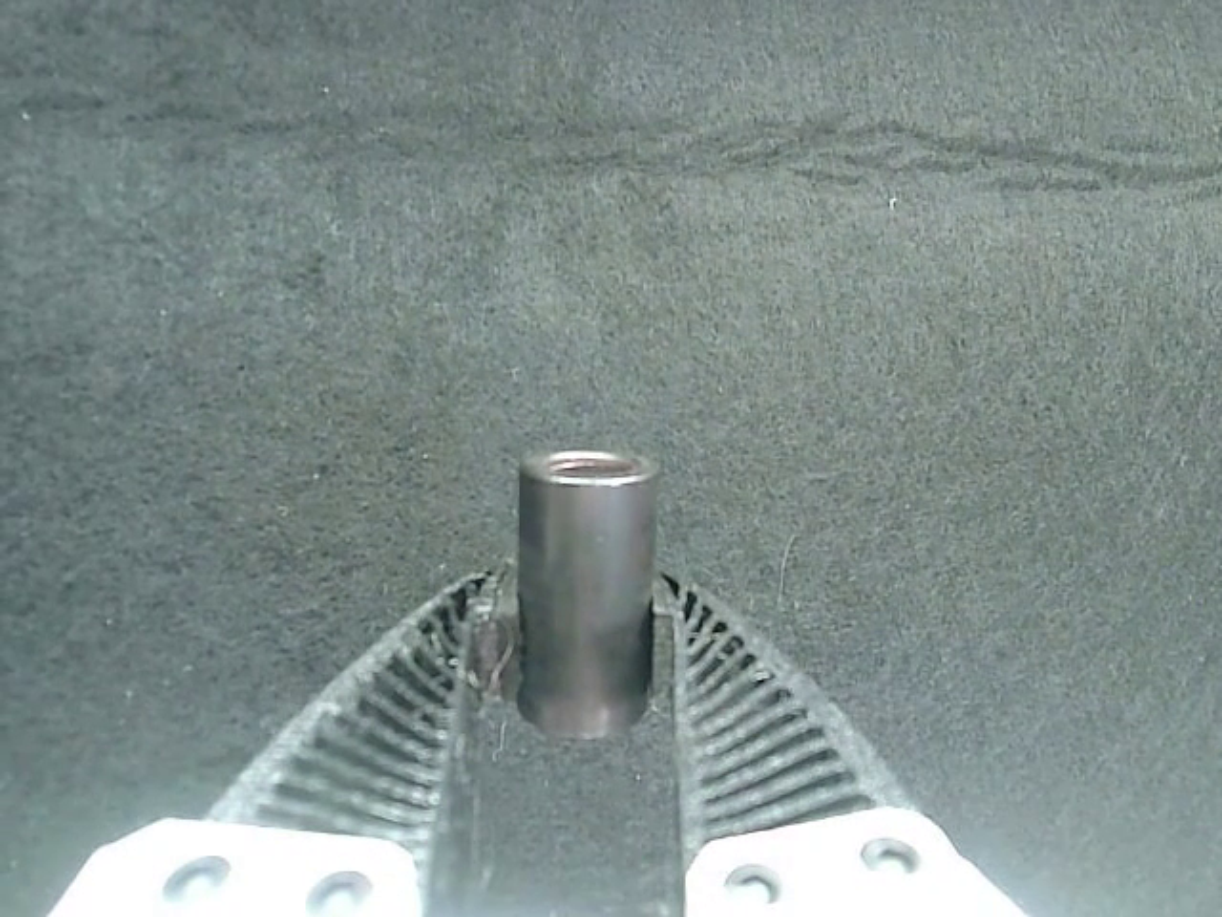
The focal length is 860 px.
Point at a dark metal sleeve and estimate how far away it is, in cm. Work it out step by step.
Location: (583, 574)
Endpoints: (518, 591), (650, 598)
Span in pixels = √((650 - 518)² + (598 - 591)²) = 132 px
Real span ≈ 1.9 cm
Distance from the camera = focal length · real span / span in pixels = 860 · 1.9 / 132 = 12.4 cm
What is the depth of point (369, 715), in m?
0.10
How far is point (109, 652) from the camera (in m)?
0.13
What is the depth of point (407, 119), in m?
0.17
